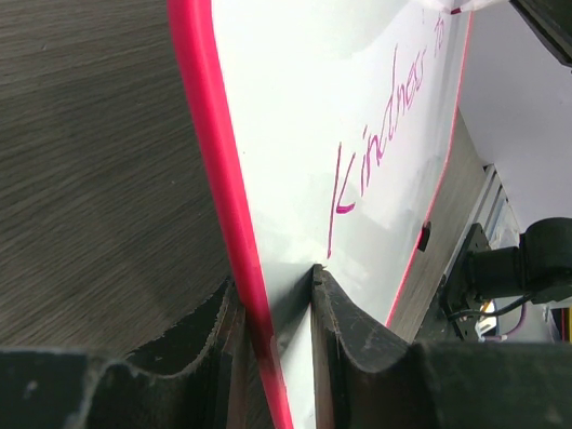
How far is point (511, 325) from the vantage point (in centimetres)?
64.0

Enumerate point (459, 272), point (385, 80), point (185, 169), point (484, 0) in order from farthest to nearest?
point (459, 272) > point (484, 0) > point (185, 169) > point (385, 80)

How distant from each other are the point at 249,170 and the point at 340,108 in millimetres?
59

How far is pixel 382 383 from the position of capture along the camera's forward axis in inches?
1.75

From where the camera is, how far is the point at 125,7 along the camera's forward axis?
10.42 inches

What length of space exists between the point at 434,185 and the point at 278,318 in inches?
13.52

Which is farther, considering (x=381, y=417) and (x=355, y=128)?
(x=355, y=128)

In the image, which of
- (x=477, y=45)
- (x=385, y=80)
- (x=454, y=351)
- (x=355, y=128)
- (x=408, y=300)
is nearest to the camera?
(x=454, y=351)

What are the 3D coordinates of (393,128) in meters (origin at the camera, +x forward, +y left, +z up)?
(0.217, -0.055, 0.044)

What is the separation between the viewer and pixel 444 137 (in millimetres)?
422

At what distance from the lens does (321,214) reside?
14.7 cm

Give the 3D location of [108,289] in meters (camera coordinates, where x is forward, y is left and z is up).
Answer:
(0.214, 0.090, -0.038)

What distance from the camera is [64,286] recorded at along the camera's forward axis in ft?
0.65

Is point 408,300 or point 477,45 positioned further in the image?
point 477,45

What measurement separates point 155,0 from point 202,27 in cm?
24.7

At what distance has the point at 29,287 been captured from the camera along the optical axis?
0.618 ft

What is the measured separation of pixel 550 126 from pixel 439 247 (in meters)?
0.35

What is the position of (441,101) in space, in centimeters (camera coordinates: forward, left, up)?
(34.7, -12.7, 9.3)

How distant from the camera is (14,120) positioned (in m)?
0.20

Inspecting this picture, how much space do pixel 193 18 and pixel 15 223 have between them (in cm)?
16.2

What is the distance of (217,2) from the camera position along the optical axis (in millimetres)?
77

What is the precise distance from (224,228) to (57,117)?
16.3 cm
